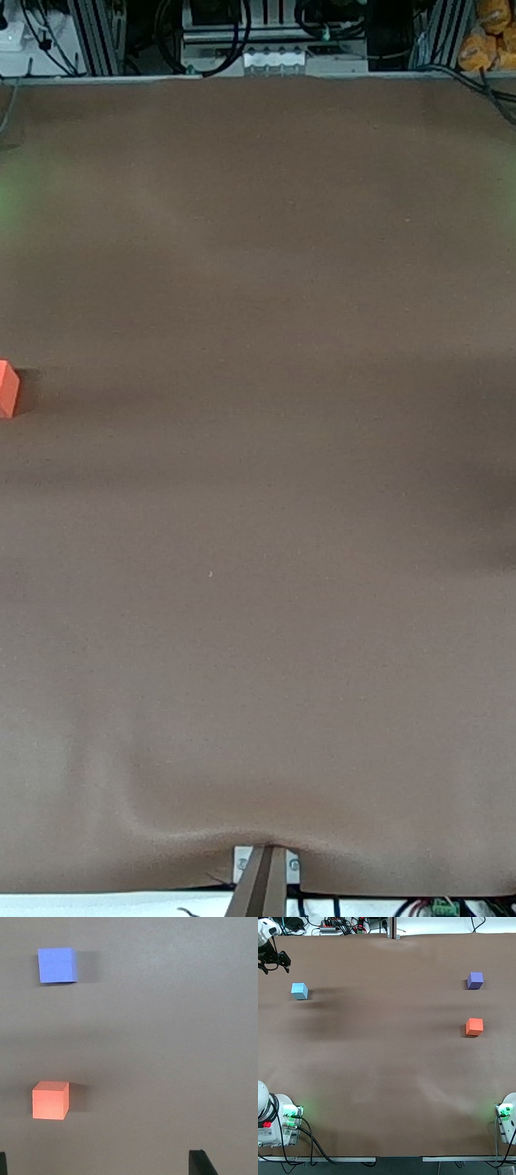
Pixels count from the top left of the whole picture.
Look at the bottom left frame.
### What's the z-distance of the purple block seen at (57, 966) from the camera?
21.7 inches

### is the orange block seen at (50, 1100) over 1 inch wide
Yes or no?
yes

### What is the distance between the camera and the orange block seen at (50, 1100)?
23.7 inches

